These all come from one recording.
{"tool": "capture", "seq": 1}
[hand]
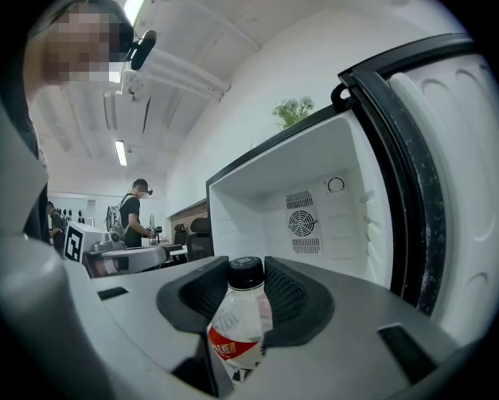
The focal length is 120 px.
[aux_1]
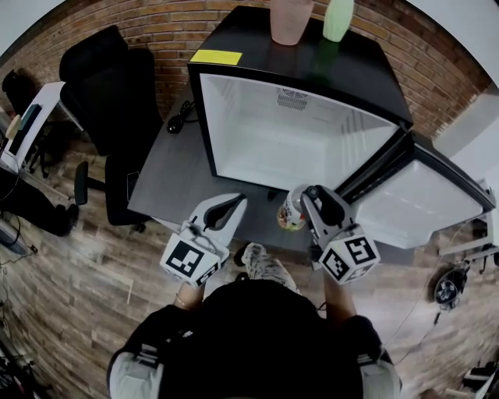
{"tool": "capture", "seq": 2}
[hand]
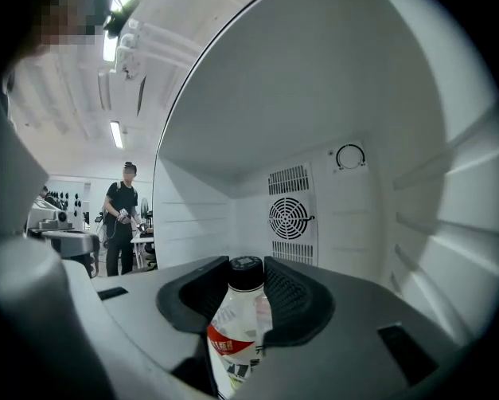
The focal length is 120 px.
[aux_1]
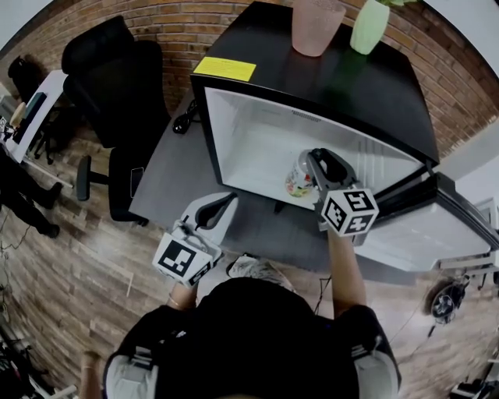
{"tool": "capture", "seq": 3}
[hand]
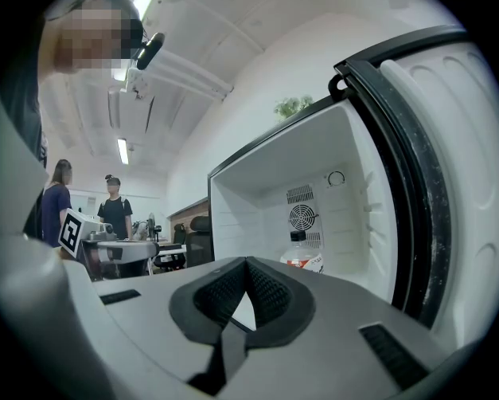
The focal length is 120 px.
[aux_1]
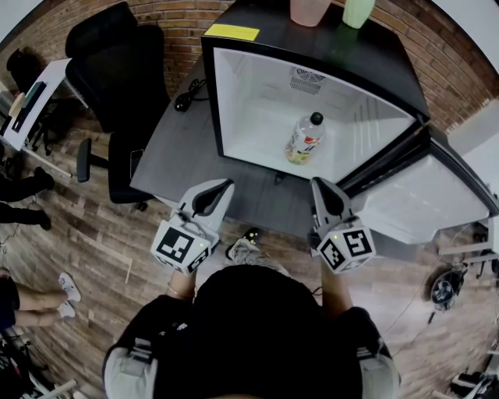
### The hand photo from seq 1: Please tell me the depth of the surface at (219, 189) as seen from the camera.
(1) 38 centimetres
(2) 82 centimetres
(1)

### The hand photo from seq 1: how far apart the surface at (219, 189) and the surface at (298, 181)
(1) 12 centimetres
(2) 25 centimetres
(2)

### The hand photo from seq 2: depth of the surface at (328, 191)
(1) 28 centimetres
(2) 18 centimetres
(2)

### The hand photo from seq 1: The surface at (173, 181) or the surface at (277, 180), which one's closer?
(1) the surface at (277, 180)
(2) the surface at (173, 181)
(1)

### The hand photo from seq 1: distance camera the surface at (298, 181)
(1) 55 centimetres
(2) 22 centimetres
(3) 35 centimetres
(3)

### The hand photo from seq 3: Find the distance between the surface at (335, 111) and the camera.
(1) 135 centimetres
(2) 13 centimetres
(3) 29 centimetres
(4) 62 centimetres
(2)

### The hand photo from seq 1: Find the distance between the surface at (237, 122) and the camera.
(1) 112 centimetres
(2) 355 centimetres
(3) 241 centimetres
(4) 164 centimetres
(1)

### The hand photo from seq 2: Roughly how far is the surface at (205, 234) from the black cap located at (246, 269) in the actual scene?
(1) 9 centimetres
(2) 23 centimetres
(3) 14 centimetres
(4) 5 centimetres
(2)

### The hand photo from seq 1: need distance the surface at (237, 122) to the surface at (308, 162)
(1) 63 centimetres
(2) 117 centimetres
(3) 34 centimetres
(2)

